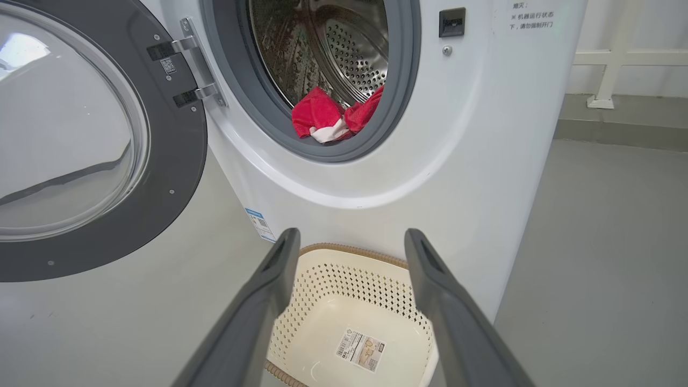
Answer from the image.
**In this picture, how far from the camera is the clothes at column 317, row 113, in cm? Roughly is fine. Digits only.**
46

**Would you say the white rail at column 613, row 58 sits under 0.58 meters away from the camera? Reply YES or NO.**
NO

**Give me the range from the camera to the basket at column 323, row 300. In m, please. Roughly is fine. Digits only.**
0.56

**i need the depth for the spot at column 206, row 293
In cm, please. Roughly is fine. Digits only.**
67

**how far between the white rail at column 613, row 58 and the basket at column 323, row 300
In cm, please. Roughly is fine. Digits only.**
107

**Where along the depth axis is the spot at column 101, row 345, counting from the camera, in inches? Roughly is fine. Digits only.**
24

